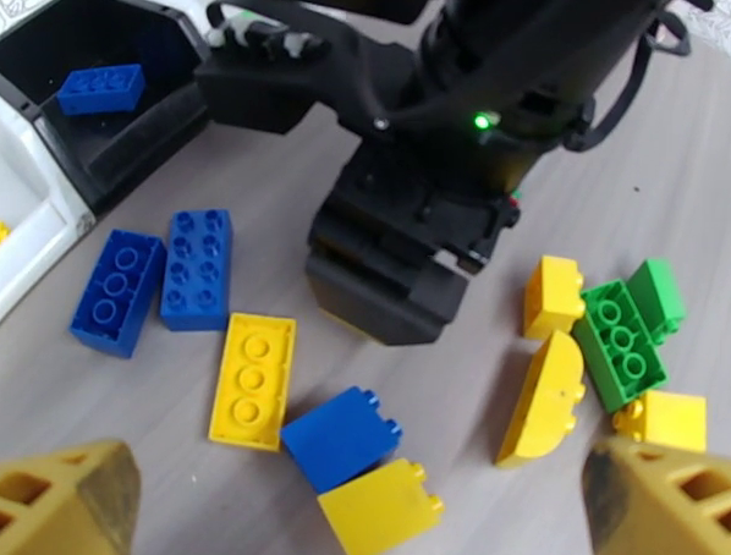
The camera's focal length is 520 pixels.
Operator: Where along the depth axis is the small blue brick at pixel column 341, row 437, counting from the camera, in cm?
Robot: approx. 20.0 cm
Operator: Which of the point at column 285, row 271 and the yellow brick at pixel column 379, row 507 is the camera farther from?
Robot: the point at column 285, row 271
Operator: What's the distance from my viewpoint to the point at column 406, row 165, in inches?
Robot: approx. 7.1 in
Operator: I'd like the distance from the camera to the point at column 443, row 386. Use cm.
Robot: approx. 24.6 cm
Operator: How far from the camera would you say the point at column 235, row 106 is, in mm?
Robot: approx. 198 mm
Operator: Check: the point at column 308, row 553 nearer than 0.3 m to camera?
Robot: yes
